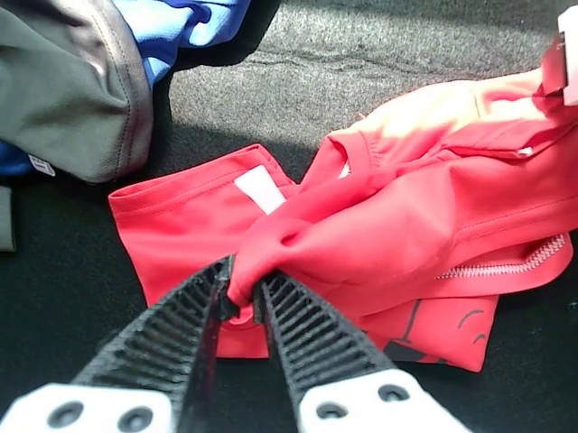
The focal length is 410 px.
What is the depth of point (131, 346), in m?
0.090
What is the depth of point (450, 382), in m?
0.237
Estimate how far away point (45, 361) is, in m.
0.277
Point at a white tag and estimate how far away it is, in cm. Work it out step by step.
Position in the image: (256, 182)
Opposite edges: (250, 197), (274, 182)
Size in pixels = √((274 − 250)² + (197 − 182)²) = 28 px
Actual size ≈ 1.7 cm
Depth = focal length × actual size / size in pixels = 410 × 1.7 / 28 = 24.9 cm
